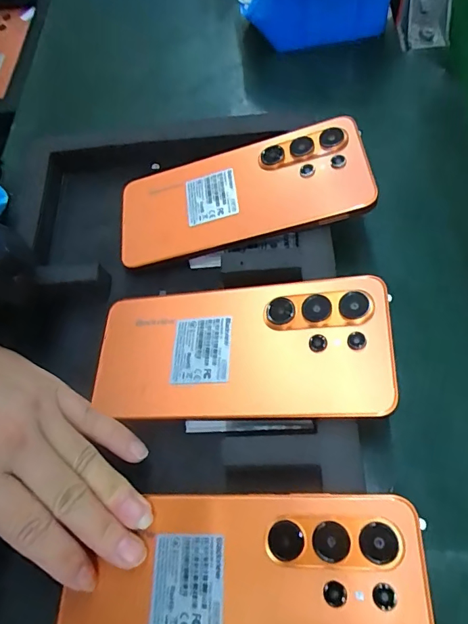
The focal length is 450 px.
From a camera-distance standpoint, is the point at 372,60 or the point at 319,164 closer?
the point at 319,164

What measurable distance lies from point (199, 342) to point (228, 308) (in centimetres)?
2.6

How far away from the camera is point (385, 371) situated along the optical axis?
0.729 ft

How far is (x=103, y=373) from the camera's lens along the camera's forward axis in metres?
0.264

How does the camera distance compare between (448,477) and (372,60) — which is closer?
(448,477)

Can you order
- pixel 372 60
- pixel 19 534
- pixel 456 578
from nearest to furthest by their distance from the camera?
pixel 19 534
pixel 456 578
pixel 372 60

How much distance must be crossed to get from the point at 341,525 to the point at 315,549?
0.050 ft

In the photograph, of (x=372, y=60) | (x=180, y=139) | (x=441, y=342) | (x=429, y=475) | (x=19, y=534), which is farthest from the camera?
(x=372, y=60)

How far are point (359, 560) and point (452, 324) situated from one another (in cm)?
16.0

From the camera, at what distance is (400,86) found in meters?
0.374

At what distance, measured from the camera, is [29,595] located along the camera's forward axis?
23.4cm

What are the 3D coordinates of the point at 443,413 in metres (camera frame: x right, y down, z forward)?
(0.120, 0.058, 0.259)

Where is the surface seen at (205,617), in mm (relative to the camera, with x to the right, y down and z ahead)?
(-12, 136, 200)

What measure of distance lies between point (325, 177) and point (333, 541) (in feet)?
0.672

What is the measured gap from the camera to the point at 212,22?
18.75 inches

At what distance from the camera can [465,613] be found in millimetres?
216

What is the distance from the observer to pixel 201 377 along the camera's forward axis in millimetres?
250

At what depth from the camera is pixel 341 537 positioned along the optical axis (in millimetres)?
197

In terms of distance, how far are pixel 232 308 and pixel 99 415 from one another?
0.094 m

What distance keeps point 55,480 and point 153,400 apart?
0.063 metres

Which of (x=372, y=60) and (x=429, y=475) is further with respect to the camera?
(x=372, y=60)

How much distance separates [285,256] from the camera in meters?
0.280

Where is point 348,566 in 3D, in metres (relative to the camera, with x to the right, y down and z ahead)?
(0.049, 0.109, 0.192)
